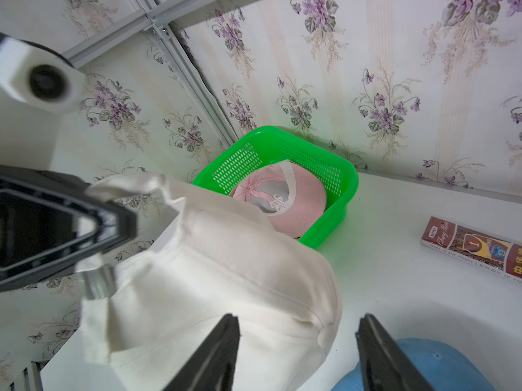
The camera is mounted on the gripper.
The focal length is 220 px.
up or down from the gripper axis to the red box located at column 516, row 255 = down
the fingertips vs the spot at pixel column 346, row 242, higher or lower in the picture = lower
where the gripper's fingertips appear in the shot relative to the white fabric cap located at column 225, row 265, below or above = below
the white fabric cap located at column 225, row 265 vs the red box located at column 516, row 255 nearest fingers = the white fabric cap
